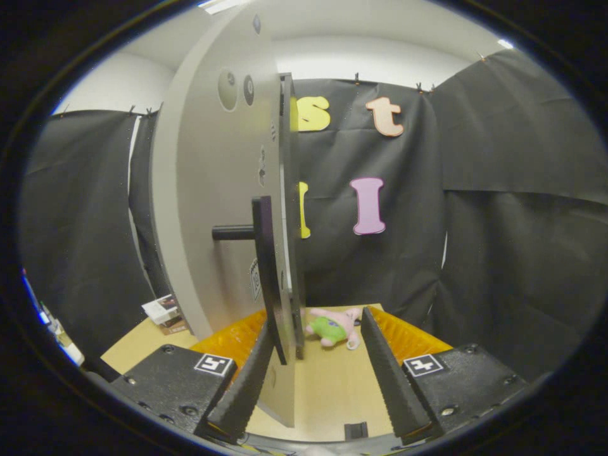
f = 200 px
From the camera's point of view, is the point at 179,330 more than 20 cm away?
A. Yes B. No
A
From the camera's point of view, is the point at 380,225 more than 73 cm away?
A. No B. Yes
B
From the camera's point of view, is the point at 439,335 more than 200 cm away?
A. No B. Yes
A
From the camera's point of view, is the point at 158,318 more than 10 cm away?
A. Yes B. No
A
